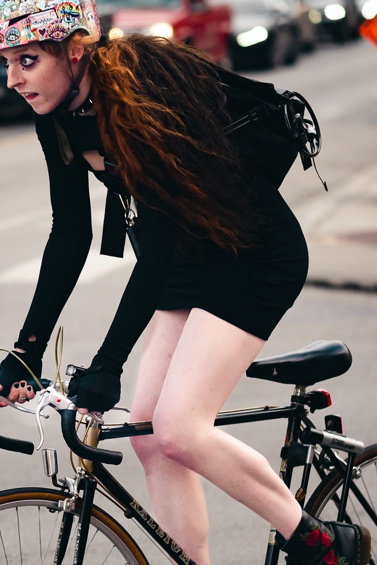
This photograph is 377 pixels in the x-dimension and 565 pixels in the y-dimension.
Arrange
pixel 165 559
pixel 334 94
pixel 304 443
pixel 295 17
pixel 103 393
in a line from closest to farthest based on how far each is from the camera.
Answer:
1. pixel 103 393
2. pixel 304 443
3. pixel 165 559
4. pixel 334 94
5. pixel 295 17

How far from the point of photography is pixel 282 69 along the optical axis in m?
29.2

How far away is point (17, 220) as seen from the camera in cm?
1206

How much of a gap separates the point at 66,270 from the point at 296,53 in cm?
2858

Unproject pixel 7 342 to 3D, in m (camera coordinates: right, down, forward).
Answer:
(-1.08, 0.36, 7.45)

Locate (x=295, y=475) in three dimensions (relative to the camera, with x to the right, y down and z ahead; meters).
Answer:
(0.28, 0.51, 3.30)

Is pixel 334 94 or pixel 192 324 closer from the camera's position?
pixel 192 324

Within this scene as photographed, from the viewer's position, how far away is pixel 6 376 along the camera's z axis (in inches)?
115

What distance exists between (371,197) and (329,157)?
11.1ft

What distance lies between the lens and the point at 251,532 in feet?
15.1

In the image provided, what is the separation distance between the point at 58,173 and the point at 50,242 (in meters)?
0.18

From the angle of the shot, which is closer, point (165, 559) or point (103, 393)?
point (103, 393)

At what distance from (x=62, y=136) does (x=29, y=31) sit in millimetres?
271

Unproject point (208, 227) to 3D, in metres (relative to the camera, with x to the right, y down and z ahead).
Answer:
(0.05, -0.13, 2.90)

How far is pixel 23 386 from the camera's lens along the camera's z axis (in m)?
2.93

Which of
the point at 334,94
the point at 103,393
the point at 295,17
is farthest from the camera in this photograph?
the point at 295,17

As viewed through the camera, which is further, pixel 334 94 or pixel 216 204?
pixel 334 94

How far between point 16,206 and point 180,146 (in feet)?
33.6

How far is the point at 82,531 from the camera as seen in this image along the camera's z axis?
286 centimetres

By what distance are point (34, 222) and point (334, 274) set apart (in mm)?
3623

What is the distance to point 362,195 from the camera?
13360 mm

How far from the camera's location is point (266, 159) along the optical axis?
304cm

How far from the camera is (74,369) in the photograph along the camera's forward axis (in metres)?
2.81
